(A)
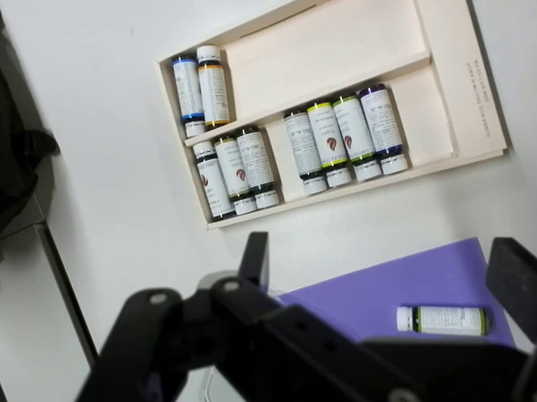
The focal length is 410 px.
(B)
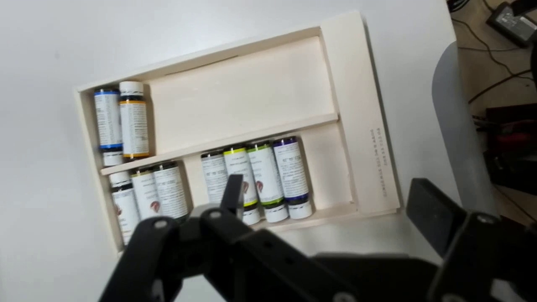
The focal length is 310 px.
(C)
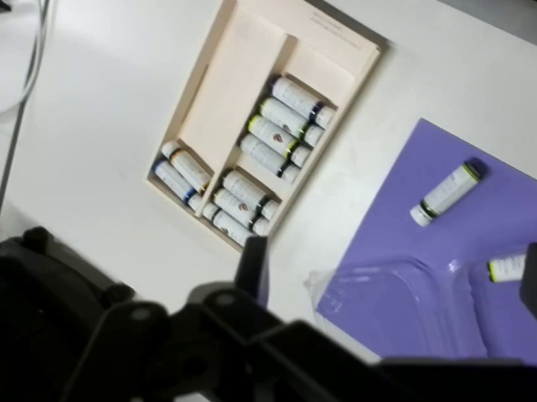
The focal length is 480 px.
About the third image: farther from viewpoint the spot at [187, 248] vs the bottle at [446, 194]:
spot at [187, 248]
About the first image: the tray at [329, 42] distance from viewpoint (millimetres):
389
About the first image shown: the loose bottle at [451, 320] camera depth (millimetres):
356
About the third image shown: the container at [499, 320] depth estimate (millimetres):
476
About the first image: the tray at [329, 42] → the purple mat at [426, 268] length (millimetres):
235
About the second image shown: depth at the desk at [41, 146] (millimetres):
356
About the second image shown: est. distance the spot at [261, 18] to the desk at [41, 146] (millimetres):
289
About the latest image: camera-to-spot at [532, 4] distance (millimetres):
422
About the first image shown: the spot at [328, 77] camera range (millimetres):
392
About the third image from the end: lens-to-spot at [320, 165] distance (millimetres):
391
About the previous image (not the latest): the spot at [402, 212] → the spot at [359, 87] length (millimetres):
134
